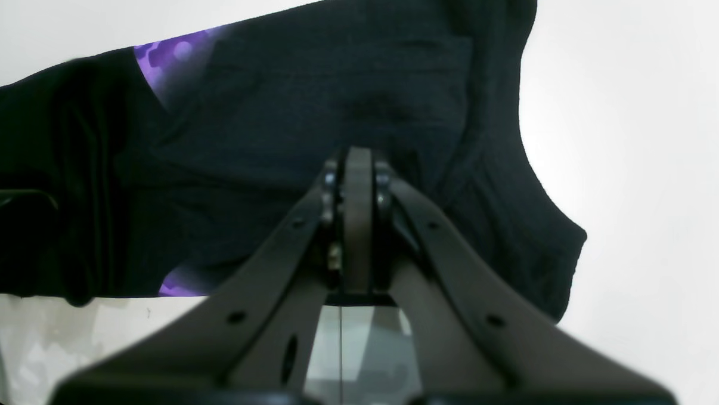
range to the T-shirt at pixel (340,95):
0.207 m
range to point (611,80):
0.194 m
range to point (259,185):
0.214 m
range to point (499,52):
0.195 m
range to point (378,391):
0.208 m
